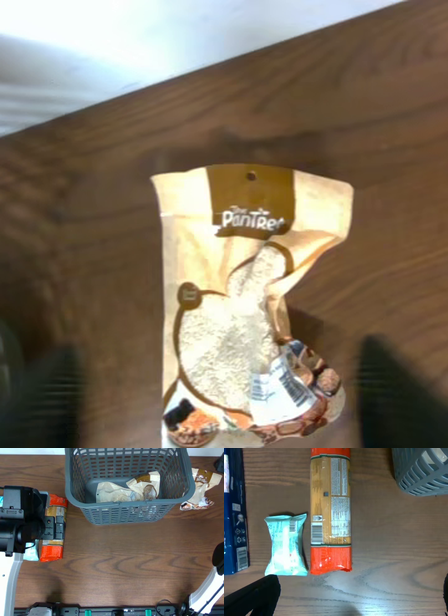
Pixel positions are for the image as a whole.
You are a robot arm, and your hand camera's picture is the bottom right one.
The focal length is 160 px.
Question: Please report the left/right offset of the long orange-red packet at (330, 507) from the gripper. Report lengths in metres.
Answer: 0.048 left

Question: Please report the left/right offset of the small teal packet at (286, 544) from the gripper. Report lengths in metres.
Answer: 0.135 left

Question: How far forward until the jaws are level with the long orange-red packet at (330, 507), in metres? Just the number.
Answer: 0.233

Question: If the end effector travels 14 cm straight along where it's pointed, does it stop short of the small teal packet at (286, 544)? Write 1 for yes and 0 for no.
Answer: 1

